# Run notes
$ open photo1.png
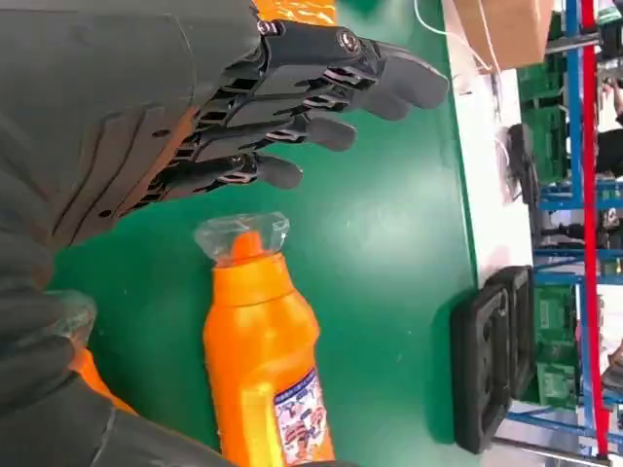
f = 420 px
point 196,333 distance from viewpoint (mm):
268
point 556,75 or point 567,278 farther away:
point 567,278
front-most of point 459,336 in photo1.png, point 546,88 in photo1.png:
point 459,336 in photo1.png
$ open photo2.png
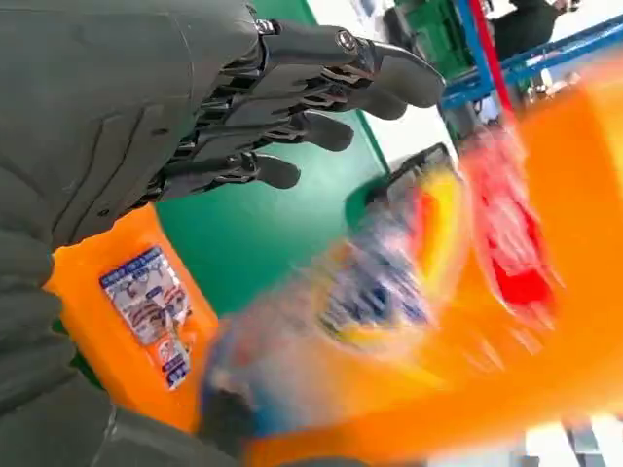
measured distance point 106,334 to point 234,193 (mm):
199
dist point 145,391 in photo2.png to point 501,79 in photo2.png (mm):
2057
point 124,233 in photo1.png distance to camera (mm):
229
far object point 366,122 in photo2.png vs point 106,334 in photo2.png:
point 366,122 in photo2.png
